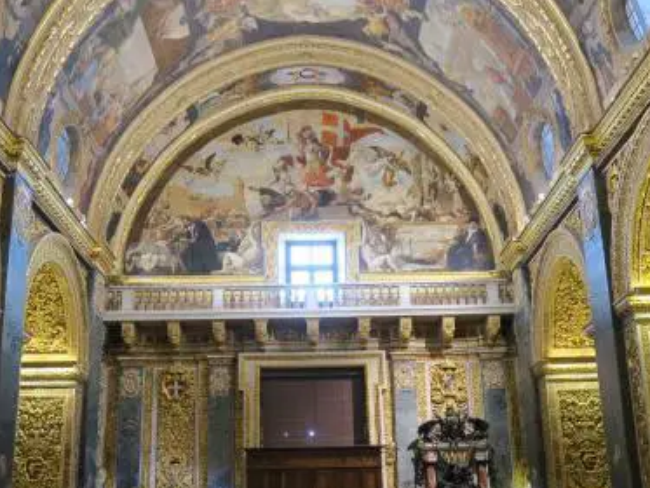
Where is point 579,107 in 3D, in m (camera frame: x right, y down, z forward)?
(4.54, -2.43, 15.56)

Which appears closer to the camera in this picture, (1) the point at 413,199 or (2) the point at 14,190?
(2) the point at 14,190

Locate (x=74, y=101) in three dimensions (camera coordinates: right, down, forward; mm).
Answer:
(-5110, -2886, 17890)

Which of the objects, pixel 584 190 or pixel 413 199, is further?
pixel 413 199

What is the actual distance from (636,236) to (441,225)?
29.8ft

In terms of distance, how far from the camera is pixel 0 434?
13731 mm

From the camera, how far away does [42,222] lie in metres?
17.0

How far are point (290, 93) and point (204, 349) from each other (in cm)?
700

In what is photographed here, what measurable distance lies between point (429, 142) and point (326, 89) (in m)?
3.02

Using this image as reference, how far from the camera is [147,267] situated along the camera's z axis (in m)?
22.4

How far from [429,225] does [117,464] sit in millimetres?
9849

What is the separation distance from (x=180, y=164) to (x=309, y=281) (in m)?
4.59

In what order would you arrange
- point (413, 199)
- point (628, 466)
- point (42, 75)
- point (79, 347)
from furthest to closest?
point (413, 199)
point (79, 347)
point (42, 75)
point (628, 466)

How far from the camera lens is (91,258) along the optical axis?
20051 mm

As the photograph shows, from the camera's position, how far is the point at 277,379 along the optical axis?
22.0 m

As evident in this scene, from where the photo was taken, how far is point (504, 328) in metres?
21.9

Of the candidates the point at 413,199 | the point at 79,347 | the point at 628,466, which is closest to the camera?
the point at 628,466

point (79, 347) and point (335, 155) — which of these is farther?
point (335, 155)

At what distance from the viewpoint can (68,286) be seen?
61.1 ft

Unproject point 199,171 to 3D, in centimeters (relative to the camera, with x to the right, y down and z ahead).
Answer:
(-330, -190, 2304)

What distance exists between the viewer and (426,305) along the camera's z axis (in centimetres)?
2158

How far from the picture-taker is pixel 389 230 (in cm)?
2277

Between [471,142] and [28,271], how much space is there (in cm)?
1091
